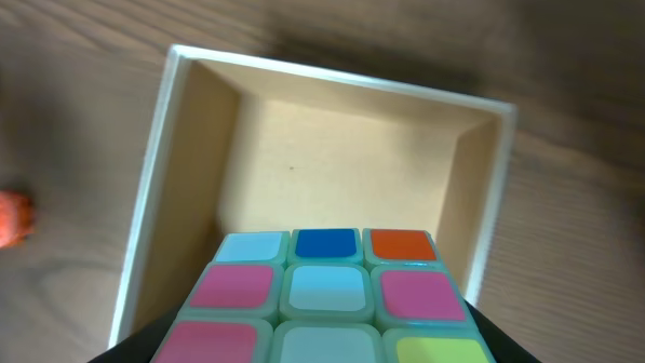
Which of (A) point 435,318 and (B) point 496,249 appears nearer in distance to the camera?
(A) point 435,318

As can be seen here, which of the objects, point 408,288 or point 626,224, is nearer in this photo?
point 408,288

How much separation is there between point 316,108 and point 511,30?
0.16 m

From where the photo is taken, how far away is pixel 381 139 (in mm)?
281

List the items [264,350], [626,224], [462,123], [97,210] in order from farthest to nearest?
[97,210] > [626,224] > [462,123] > [264,350]

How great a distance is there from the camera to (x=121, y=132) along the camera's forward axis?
1.013 ft

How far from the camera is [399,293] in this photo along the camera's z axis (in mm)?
74

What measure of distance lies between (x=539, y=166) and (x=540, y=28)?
107 millimetres

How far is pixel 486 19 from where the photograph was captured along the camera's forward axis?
272 mm

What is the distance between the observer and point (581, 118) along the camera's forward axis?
262 mm

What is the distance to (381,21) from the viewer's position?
0.924 ft

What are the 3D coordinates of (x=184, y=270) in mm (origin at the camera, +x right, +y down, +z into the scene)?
(-102, 66, 259)

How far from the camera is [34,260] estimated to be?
318 mm

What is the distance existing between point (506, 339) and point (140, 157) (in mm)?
313

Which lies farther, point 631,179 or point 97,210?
point 97,210

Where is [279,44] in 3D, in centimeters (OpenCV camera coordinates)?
(-3.6, -11.3, 29.2)

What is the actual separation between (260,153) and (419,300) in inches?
9.32

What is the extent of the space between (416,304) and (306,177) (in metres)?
0.22

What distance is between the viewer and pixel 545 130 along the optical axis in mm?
266

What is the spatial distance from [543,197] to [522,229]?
0.097ft

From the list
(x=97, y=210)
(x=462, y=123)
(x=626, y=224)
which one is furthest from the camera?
(x=97, y=210)

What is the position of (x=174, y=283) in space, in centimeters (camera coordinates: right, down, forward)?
(-10.4, 7.2, 24.6)

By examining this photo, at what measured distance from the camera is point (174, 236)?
0.23 meters
